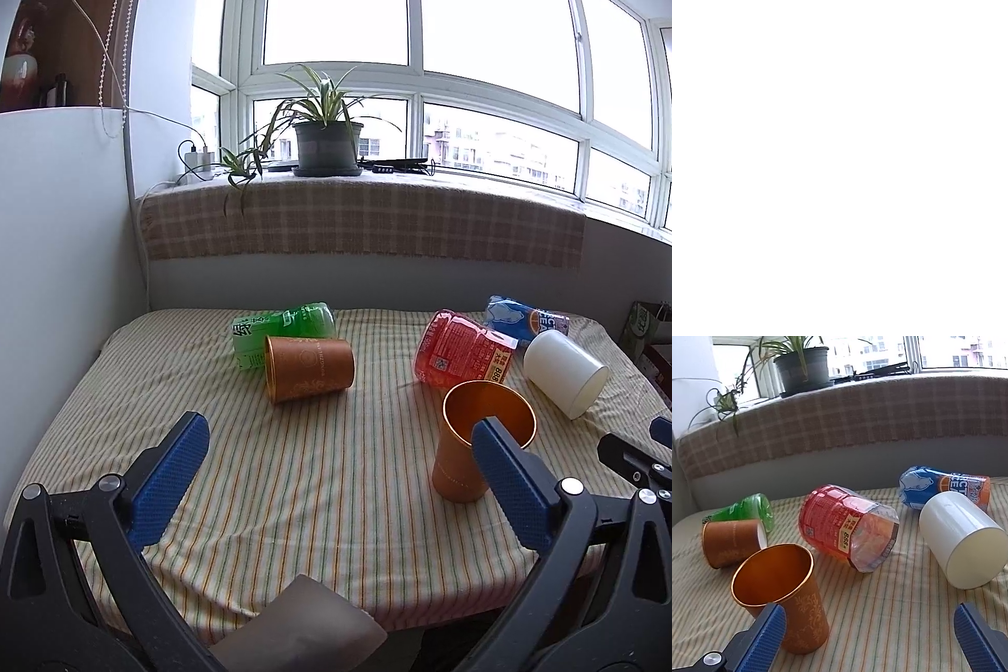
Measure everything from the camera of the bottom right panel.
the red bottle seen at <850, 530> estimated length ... 116mm
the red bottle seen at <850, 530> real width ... 71mm
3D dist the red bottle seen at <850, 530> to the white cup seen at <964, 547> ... 110mm
